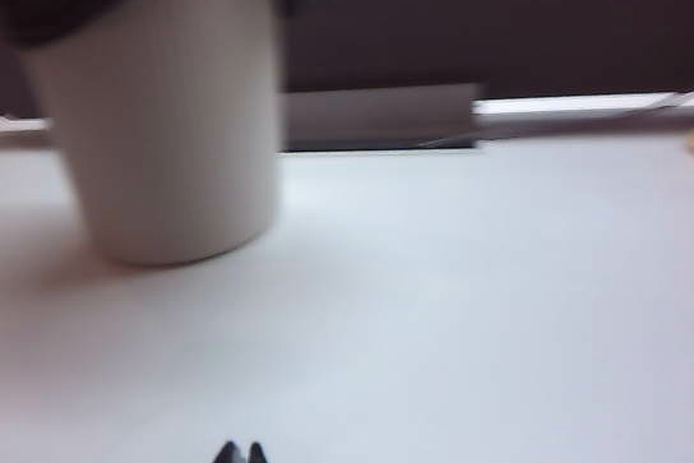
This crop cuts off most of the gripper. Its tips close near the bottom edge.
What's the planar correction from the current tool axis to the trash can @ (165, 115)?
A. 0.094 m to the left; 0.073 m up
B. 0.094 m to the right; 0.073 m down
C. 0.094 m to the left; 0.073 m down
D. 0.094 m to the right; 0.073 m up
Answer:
C.
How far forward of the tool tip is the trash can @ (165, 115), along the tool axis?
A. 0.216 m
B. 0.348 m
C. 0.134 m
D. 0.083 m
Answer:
B.
